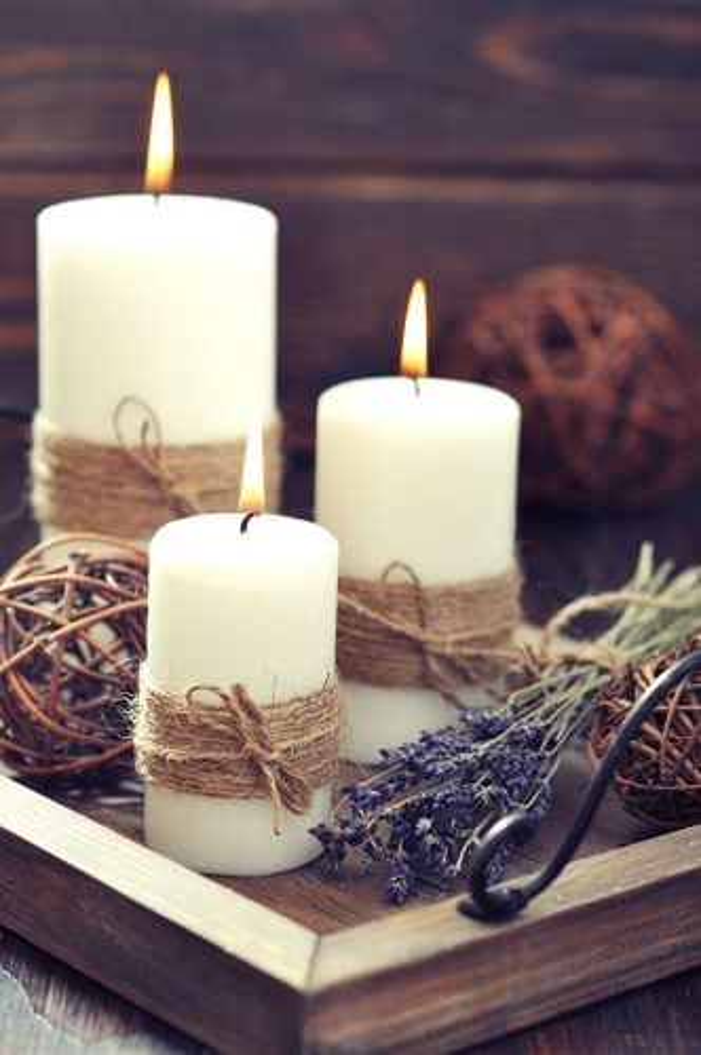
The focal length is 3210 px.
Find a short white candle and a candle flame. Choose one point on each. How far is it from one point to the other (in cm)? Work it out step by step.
Short white candle: at (414, 509), depth ≈ 92.4 cm
Candle flame: at (161, 140), depth ≈ 99.5 cm
Offset in the image plane ≈ 13.8 cm
Depth offset = 99.5 - 92.4 = 7.1 cm
Distance = sqrt(offset in the image plane^2 + depth offset^2) = sqrt(13.8^2 + 7.1^2) = 15.5 cm
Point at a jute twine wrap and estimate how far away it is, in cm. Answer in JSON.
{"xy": [138, 475], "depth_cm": 97.4}
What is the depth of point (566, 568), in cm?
117.9
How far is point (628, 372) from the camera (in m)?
1.25
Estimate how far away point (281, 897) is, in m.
0.85
